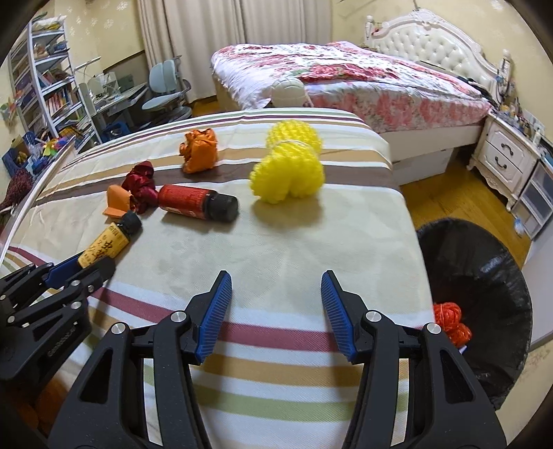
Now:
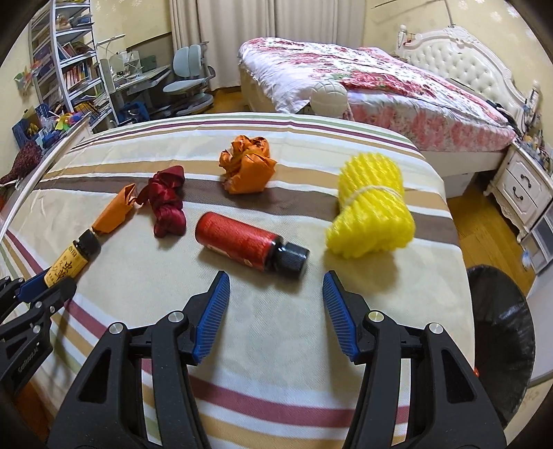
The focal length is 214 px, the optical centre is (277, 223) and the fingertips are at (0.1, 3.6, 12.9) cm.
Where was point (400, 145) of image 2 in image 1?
[343, 119]
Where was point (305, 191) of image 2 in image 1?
[245, 163]
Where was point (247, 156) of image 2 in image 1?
[195, 142]
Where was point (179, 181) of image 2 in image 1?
[150, 170]
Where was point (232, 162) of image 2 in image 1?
[187, 150]
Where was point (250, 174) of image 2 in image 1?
[198, 155]
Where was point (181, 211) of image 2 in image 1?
[151, 190]
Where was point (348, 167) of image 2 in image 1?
[269, 135]
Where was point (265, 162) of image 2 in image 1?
[208, 144]
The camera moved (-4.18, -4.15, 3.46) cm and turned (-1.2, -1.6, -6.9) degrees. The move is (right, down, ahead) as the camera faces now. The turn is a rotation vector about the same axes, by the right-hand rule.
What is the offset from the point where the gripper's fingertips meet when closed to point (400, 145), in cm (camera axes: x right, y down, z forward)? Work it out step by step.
Match in image 1: (343, 119)
Lens distortion: too large to triangulate
Depth by eye ≈ 24.0 cm
Right of the camera ≈ 16.7 cm
Down from the camera ≈ -10.5 cm
Offset = (right, down, depth) - fingertips = (16.7, -10.5, 24.0) - (0.1, 3.6, 12.9) = (16.6, -14.1, 11.1) cm
Would closing now pinch that exact spot? no
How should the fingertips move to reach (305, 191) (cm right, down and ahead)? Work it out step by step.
Match in image 1: (245, 163)
Lens distortion: small
Corrected for the turn = (245, 163) rotated by (1.2, 1.6, 6.9) degrees = (259, 155)
Shift in x = 259 - 305 = -46 px
Pixels from centre = 259 - 277 = -18 px
Depth = (focal length · move right - pixels from centre · move ahead) / shift = (214 · (-4.18) - (-18) · 3.46) / (-46) = (-894.52 - (-62.28)) / (-46) = -832.24 / (-46) = 18.1 cm
Right of the camera = (x - centre x) · depth / focal length = (305 - 277) · 18.1 / 214 = 2.4 cm
Down from the camera = (y - centre y) · depth / focal length = (191 - 223) · 18.1 / 214 = -2.7 cm
Offset = (right, down, depth) - fingertips = (2.4, -2.7, 18.1) - (0.1, 3.6, 12.9) = (2.3, -6.3, 5.2) cm
Would closing now pinch that exact spot? no
